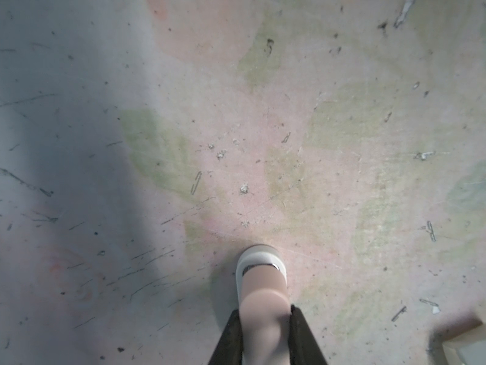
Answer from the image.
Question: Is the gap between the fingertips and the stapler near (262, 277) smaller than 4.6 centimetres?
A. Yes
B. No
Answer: A. Yes

